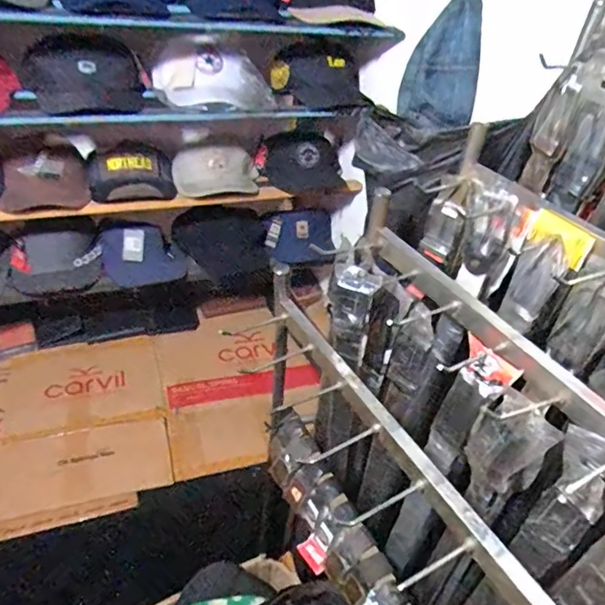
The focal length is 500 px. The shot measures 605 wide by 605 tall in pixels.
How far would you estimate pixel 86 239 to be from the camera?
110.4cm

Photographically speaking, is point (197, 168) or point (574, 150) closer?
point (574, 150)

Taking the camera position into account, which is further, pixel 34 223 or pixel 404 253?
pixel 34 223

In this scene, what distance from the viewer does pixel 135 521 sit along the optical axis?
988 mm

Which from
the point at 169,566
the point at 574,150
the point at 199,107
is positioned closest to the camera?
the point at 574,150

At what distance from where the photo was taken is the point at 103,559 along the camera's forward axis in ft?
3.202

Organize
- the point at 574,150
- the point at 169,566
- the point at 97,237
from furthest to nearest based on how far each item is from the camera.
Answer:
1. the point at 97,237
2. the point at 169,566
3. the point at 574,150

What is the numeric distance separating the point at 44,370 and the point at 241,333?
1.587ft

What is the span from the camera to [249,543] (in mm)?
1043

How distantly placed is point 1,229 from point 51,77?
316 millimetres

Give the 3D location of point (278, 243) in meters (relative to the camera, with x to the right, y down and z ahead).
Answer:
(-0.063, -0.151, 1.283)

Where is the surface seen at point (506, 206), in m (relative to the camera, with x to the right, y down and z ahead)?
(0.238, -0.112, 0.584)

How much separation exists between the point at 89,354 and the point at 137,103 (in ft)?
1.978

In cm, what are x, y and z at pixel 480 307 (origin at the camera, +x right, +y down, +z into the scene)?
(19.8, 0.5, 55.8)

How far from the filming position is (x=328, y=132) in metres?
1.252

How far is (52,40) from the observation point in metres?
0.833

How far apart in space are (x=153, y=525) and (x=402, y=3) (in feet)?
3.877

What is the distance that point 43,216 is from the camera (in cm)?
100.5

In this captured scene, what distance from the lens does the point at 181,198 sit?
3.491 ft

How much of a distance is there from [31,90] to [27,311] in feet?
1.671

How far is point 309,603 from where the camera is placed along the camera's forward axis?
2.377 feet

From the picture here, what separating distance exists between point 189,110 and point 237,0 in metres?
0.207

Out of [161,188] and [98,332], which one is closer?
[161,188]
